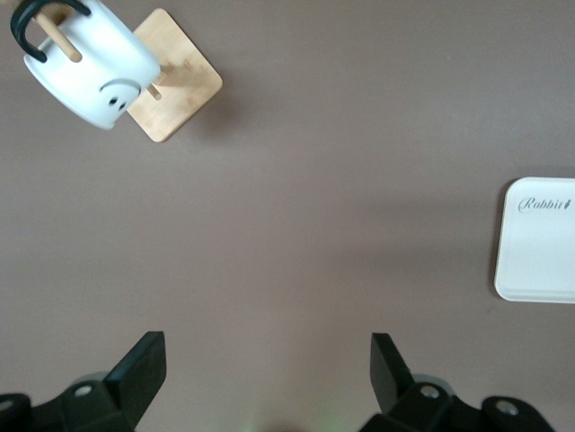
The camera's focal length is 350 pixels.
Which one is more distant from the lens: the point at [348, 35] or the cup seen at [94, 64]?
the point at [348, 35]

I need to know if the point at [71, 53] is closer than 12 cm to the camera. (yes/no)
no

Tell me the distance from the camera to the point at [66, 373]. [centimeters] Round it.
69 cm

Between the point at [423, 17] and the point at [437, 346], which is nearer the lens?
the point at [423, 17]

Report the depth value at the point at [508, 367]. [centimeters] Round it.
65 cm

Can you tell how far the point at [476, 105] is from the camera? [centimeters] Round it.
58 cm

